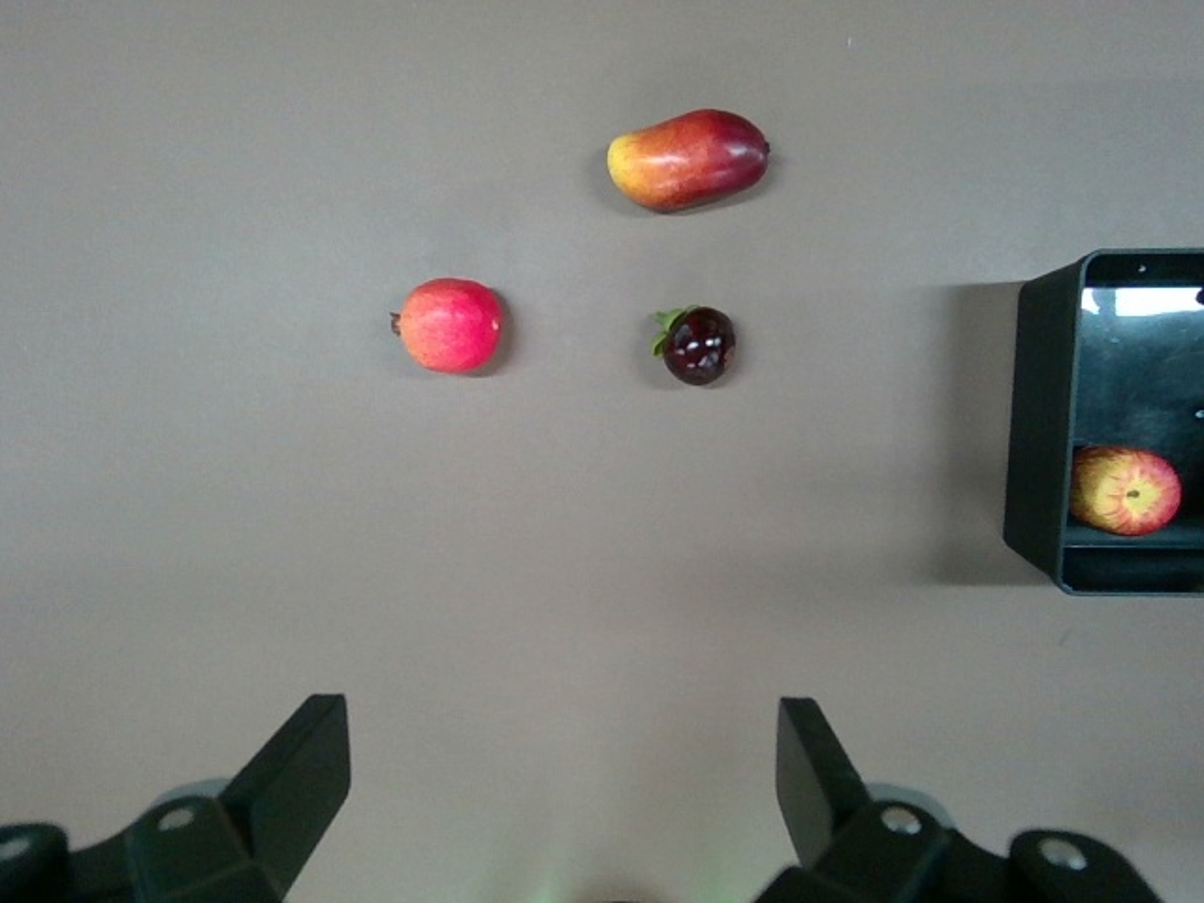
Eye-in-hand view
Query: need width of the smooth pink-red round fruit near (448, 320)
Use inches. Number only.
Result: 3.3
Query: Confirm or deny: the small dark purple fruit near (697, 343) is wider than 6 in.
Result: No
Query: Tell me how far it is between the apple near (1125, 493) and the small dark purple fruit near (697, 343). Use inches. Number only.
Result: 13.3
